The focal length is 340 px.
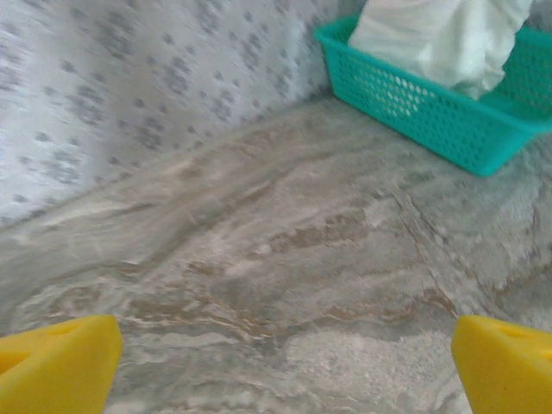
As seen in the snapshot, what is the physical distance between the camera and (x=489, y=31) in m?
0.442

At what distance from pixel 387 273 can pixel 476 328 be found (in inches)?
10.73

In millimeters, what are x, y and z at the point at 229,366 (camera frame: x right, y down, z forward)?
(-43, 135, 286)

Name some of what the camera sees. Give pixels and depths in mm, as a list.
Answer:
- basket [431,108]: 423 mm

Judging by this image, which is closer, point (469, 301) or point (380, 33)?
point (469, 301)

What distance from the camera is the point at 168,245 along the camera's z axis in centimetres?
37.6

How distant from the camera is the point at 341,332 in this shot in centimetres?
30.5

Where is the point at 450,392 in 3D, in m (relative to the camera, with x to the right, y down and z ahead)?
(0.137, 0.149, 0.269)

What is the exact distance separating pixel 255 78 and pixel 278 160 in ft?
0.473

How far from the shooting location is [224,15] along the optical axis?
0.431 metres

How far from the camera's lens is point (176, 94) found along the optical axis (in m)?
0.453

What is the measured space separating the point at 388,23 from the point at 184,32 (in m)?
0.280

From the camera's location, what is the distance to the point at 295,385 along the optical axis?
0.906 feet

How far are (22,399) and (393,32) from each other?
536 millimetres

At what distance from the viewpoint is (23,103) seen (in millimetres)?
354

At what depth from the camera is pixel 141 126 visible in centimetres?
44.9

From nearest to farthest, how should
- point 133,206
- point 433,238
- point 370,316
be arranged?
1. point 370,316
2. point 433,238
3. point 133,206
